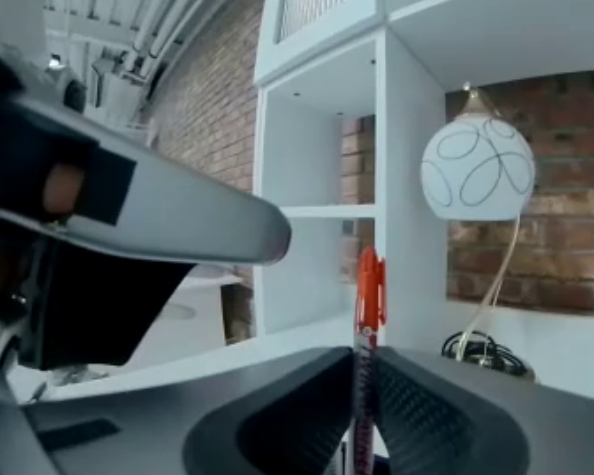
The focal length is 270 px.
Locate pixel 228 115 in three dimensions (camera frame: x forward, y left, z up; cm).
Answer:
(130.8, 36.7, 61.1)

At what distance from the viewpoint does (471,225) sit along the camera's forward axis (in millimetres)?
466

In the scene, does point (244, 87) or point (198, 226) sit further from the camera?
point (244, 87)

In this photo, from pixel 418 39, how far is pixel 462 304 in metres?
0.457

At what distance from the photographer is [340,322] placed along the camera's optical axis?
56.6cm

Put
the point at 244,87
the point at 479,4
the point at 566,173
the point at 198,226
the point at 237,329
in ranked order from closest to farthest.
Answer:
1. the point at 198,226
2. the point at 479,4
3. the point at 566,173
4. the point at 244,87
5. the point at 237,329

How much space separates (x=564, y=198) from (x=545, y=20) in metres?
0.313

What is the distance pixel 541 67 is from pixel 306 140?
472 mm

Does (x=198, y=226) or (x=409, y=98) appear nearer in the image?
(x=198, y=226)

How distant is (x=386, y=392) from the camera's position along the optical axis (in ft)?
0.306

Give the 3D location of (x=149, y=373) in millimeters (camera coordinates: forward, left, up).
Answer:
(405, 245, -217)

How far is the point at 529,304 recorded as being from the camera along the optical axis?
37.7 cm

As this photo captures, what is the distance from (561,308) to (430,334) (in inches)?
10.37

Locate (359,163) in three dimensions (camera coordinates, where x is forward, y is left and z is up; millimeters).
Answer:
(686, -164, 202)

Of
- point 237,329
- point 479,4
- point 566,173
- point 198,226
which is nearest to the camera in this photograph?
point 198,226

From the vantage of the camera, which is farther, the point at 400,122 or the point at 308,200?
the point at 308,200

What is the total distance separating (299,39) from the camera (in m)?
0.382

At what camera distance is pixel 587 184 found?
0.281 meters

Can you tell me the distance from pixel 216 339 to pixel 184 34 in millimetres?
2665

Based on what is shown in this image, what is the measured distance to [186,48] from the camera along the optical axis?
7.022 ft

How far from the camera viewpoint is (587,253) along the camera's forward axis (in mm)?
290

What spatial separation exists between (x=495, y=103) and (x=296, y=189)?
0.456 meters

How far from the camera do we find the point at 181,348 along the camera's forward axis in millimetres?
1105
